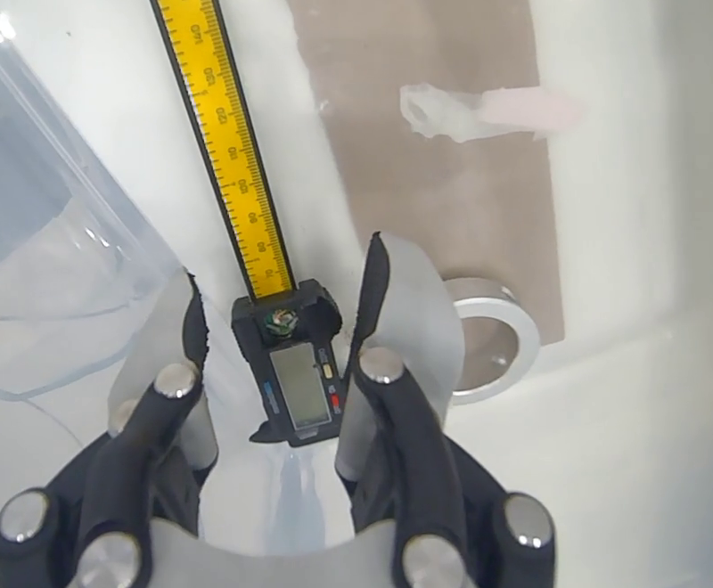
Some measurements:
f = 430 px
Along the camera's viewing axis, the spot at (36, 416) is 173mm out.
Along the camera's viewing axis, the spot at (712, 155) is 141mm out.
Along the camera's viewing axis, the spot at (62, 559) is 59mm out.
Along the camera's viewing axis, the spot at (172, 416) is 77mm out.
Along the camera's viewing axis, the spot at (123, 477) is 64mm out.
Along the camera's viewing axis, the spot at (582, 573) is 304mm out.
